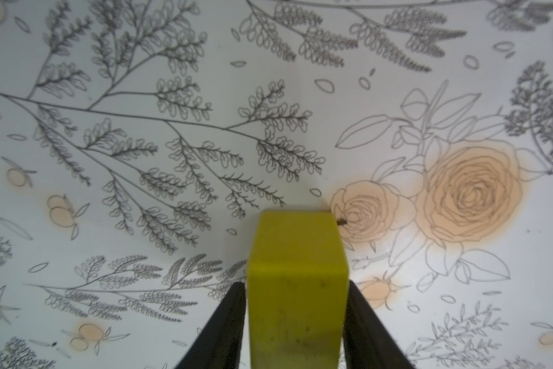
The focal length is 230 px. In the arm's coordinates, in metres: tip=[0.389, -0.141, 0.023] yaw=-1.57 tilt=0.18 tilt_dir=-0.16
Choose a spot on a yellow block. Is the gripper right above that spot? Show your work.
Yellow block: pixel (296, 268)
Spot straight below the gripper: (289, 291)
Gap right in the picture ≈ 0.002 m
Gap up in the picture ≈ 0.028 m
Picture right, in the arm's axes = (cos(yaw), sin(yaw)) = (cos(-1.57), sin(-1.57)) = (0.001, -1.000)
Picture up, in the arm's axes = (-sin(yaw), cos(yaw)) = (1.000, 0.001)
Move = gap right × picture right + gap up × picture up = 0.002 × (0.001, -1.000) + 0.028 × (1.000, 0.001) = (0.028, -0.002) m
New position = tip + move = (0.389, -0.141) + (0.028, -0.002) = (0.417, -0.143) m
Length of the move = √(0.028² + (-0.002)²) = 0.028 m
Lined up (within 0.02 m)? 0.028 ≥ 0.02, so no
